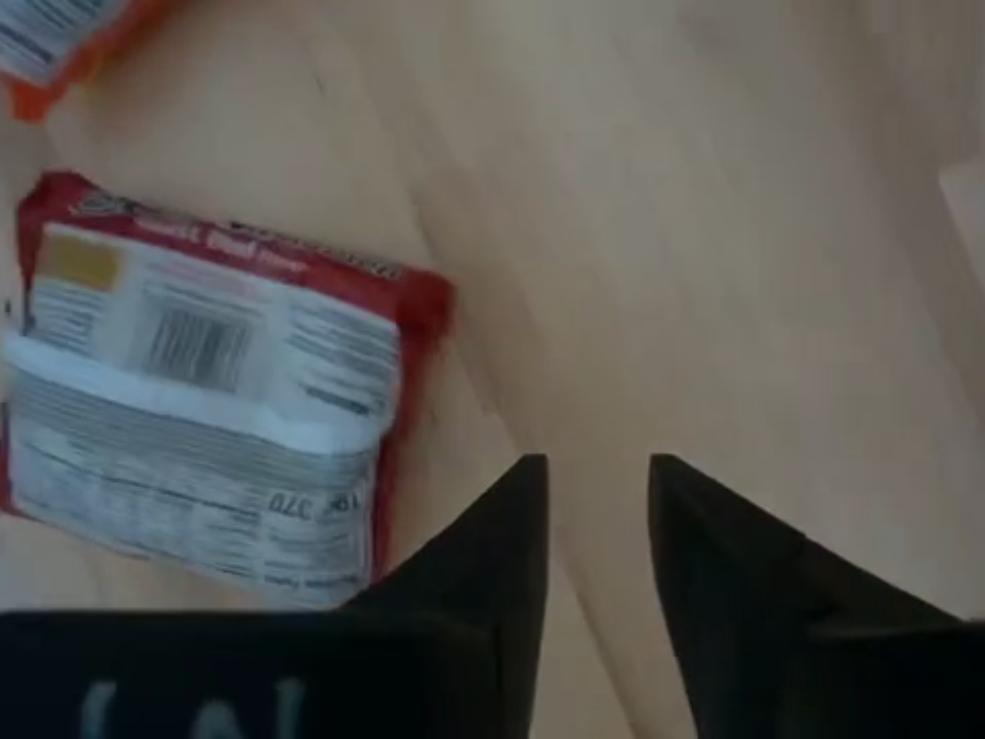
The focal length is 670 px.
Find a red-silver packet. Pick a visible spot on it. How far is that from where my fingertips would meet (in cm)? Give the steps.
Where the fingertips would meet: at (609, 492), depth ≈ 11.0 cm
Red-silver packet: at (206, 391), depth ≈ 19.2 cm
Ahead = object depth - fingertip depth = 19.2 - 11.0 = 8.2 cm
Right of the fingertips ≈ -11.0 cm
Down from the fingertips ≈ -1.5 cm
Total distance = sqrt(ahead^2 + right^2 + down^2) = sqrt(8.2^2 + (-11.0)^2 + (-1.5)^2) = 13.8 cm
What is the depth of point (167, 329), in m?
0.191
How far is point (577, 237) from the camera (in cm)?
19.9
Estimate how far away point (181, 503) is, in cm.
19.1
